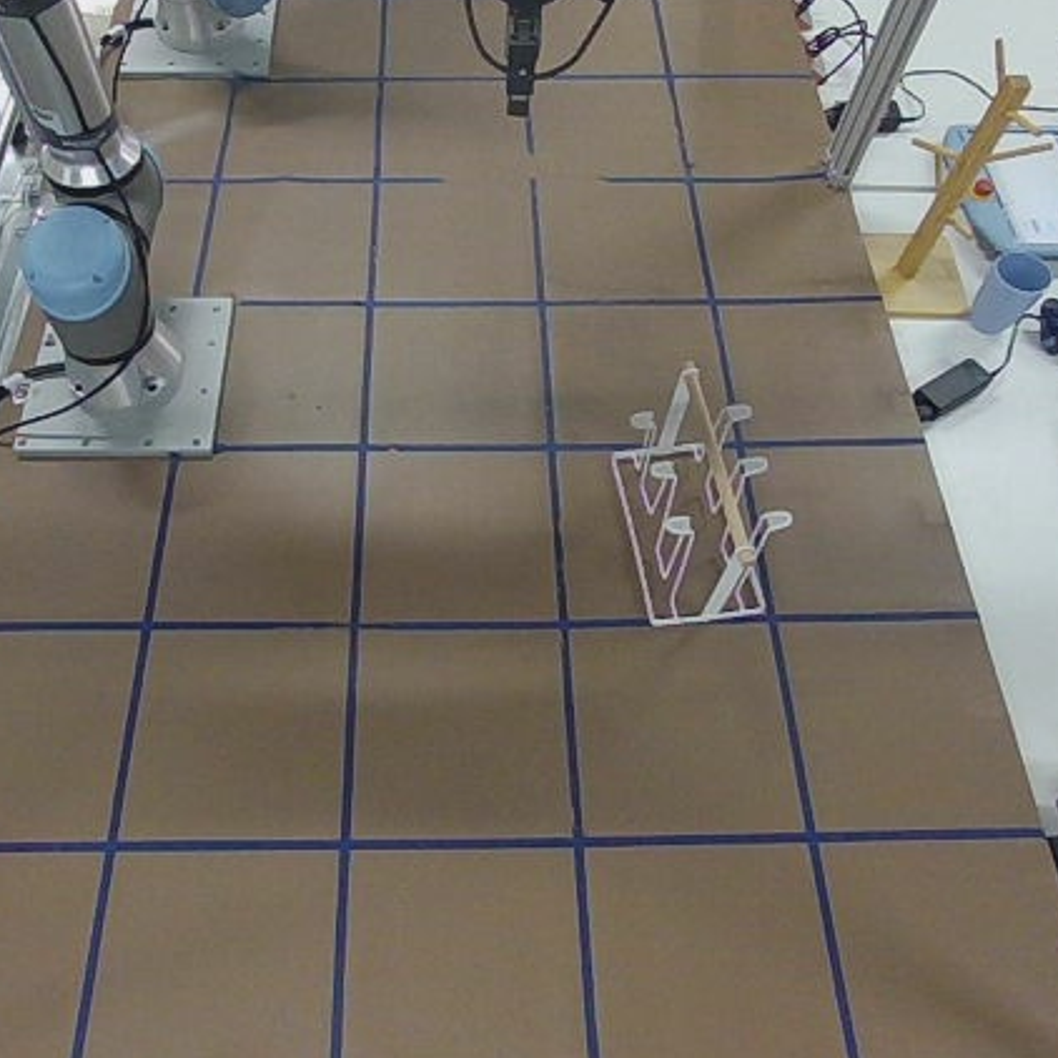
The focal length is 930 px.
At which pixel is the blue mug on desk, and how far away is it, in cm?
(1014, 284), 129.7 cm
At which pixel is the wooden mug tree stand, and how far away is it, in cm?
(911, 274), 139.5 cm
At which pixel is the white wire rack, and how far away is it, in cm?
(698, 542), 111.0 cm
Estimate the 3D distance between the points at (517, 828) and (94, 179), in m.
0.860
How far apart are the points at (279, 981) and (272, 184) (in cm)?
107.7
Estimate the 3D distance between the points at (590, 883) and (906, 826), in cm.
33.2
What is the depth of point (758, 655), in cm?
103.7
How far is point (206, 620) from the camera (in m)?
1.065
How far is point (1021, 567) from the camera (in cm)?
117.7
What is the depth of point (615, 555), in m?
1.102
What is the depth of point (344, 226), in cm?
136.9
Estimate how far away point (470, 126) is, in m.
1.476
